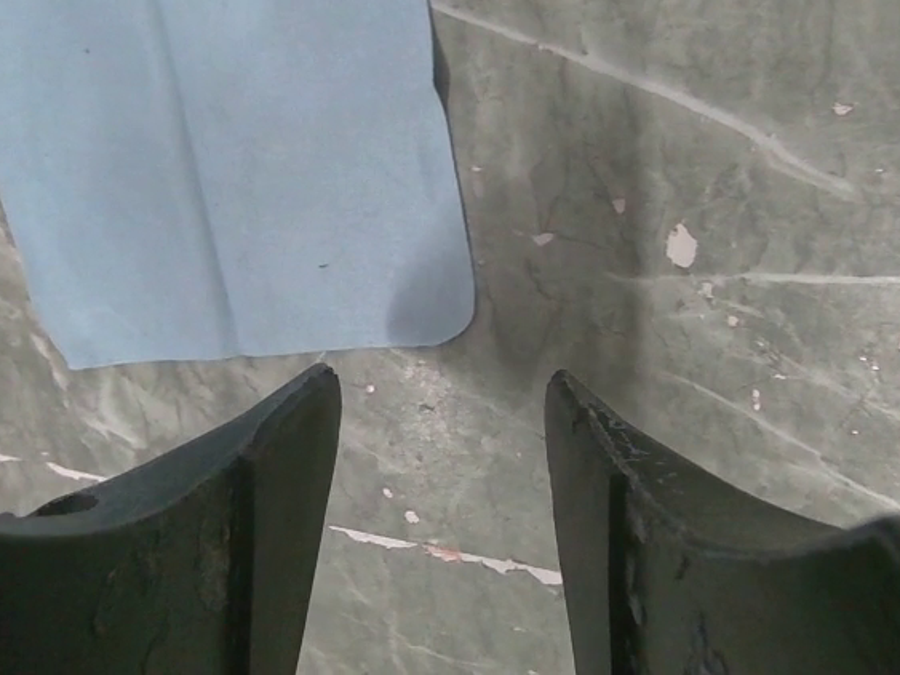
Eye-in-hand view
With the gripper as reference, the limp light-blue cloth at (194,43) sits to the left.
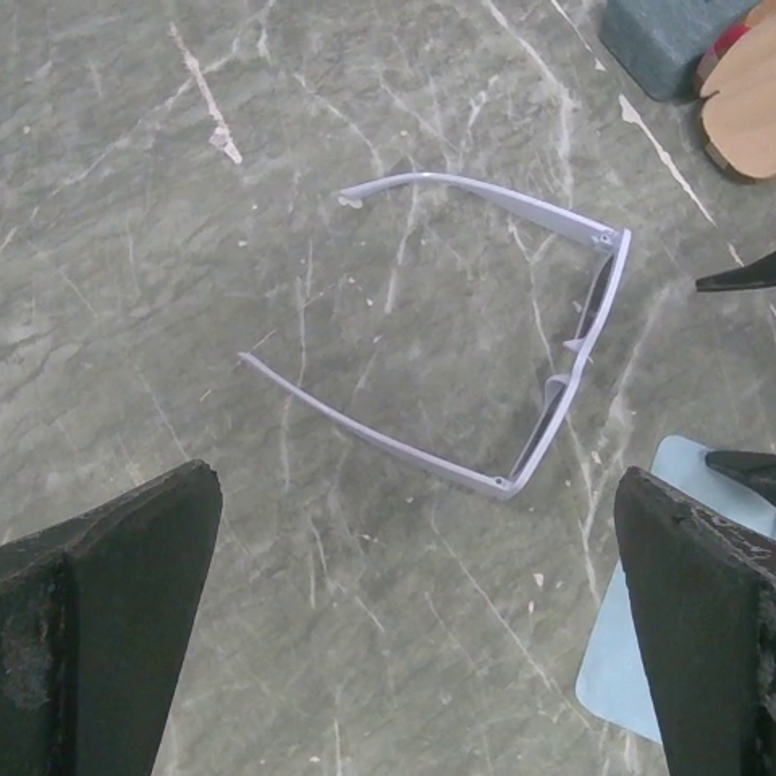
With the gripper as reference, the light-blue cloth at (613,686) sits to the right.
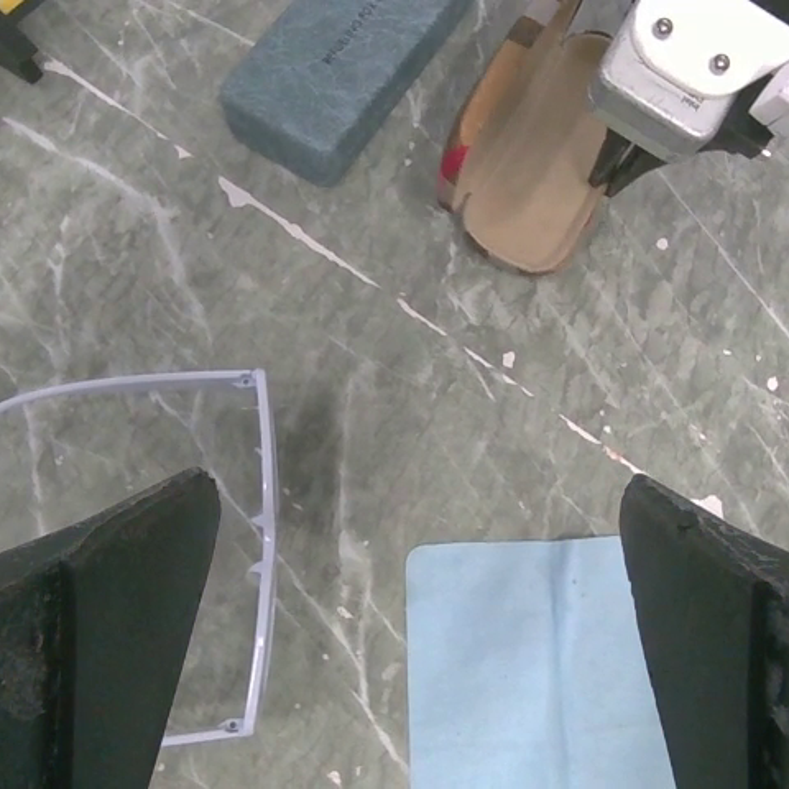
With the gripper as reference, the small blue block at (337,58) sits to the left.
